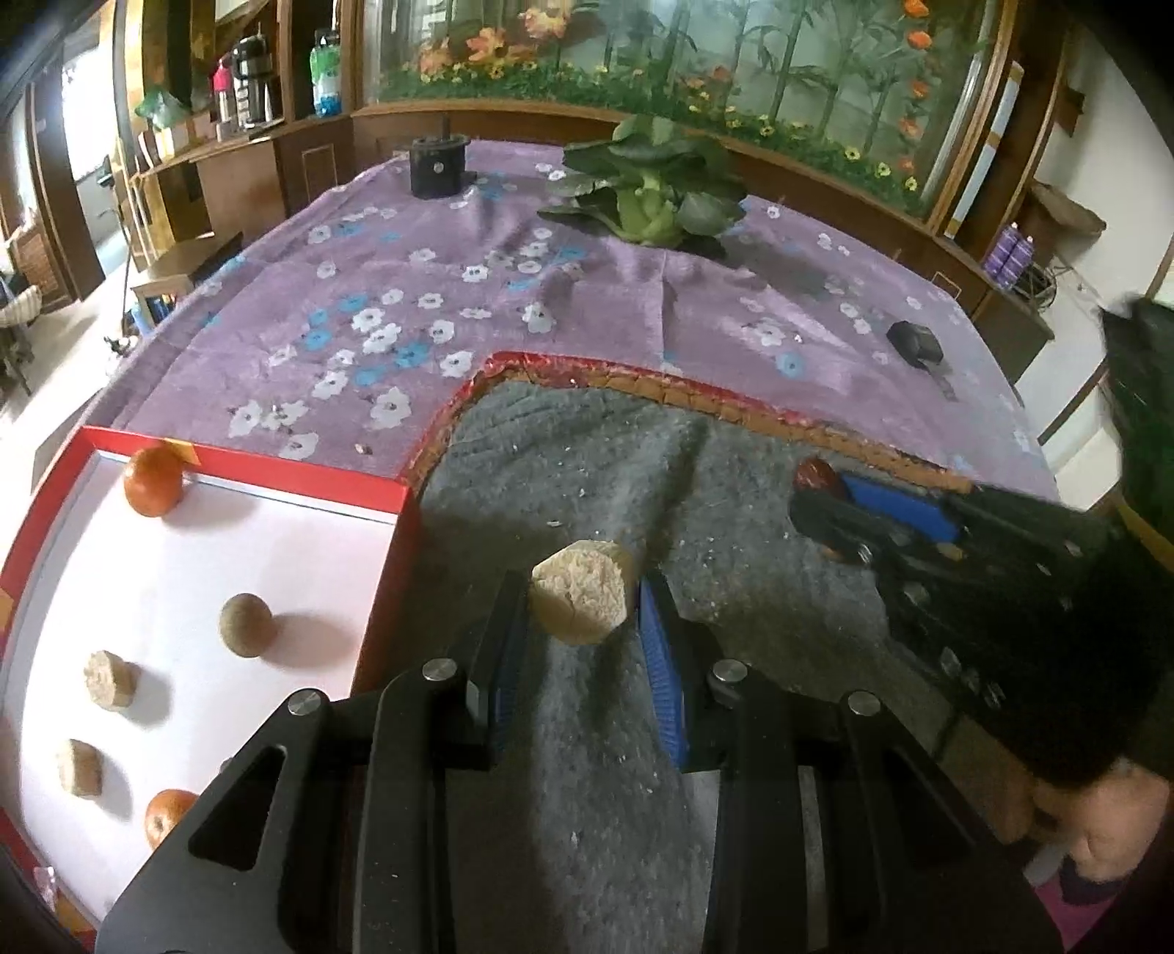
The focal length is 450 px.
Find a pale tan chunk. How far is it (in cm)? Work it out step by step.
Pixel: (582, 600)
Endpoints: (582, 540), (582, 644)
Span in the image = 644 - 540 = 104 px
True span: about 3.0 cm
Depth = focal length * true span / span in the image = 450 * 3.0 / 104 = 13.0 cm
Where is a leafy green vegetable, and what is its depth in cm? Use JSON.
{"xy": [650, 188], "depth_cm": 31.2}
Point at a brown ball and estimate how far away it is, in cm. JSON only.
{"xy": [248, 624], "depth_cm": 12.0}
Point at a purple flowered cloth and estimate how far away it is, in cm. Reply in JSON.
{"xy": [412, 323], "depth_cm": 26.1}
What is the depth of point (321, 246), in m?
0.314
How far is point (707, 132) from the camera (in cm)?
92.8
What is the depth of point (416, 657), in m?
0.146
